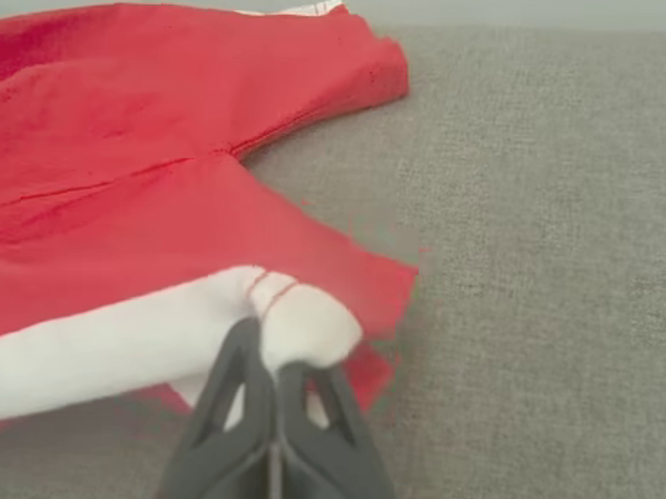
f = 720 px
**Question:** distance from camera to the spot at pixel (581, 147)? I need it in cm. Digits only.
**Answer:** 30.5

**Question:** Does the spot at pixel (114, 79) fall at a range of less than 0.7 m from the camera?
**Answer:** Yes

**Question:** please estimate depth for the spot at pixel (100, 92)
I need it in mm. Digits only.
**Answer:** 338

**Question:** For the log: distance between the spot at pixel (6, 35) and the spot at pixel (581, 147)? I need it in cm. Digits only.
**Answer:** 28.6

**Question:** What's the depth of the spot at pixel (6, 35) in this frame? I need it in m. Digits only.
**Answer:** 0.373

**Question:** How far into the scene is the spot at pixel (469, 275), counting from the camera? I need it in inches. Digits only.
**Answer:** 10.3

